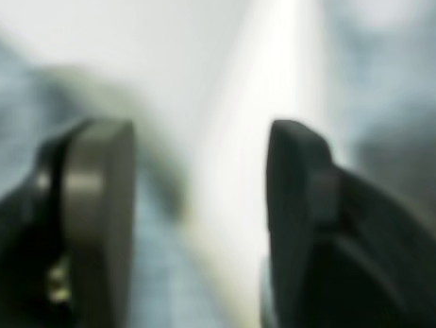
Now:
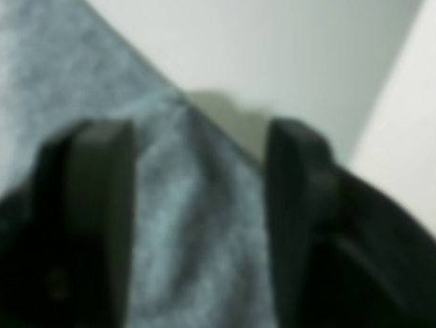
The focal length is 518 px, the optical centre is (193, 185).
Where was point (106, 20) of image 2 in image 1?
out of view
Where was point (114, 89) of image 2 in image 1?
out of view
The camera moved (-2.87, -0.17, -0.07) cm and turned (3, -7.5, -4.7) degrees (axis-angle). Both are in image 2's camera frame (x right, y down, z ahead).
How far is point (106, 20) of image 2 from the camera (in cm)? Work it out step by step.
Same point in image 1: out of view, so can't triangulate
Depth ≈ 23.3 cm
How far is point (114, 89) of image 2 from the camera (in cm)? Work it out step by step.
Same point in image 1: out of view, so can't triangulate
Depth ≈ 22.6 cm
